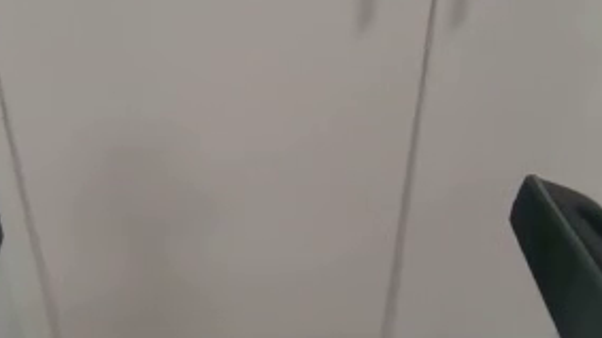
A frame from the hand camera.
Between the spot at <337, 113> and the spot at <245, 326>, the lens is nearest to the spot at <337, 113>.
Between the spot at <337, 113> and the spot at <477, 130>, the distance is fourteen centimetres.
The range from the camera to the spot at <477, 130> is seventy-two centimetres.
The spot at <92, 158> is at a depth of sixty-eight centimetres.
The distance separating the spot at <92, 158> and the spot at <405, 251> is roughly thirty-six centimetres.
